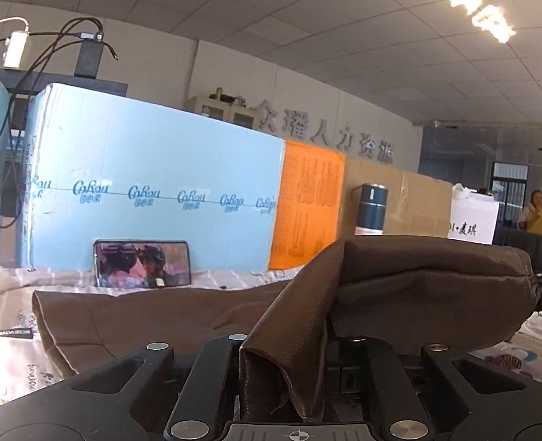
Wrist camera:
Of point (379,30) and point (194,29), which sits deeper in the scene? Point (194,29), by depth.
Distance, point (379,30) to point (126,64)? Roughly 2.80 metres.
I'm checking: point (343,361) further than 0.05 metres from the camera? Answer yes or no. yes
What's the depth of point (505,66) in this frame? Somewhere near 3.23 metres.
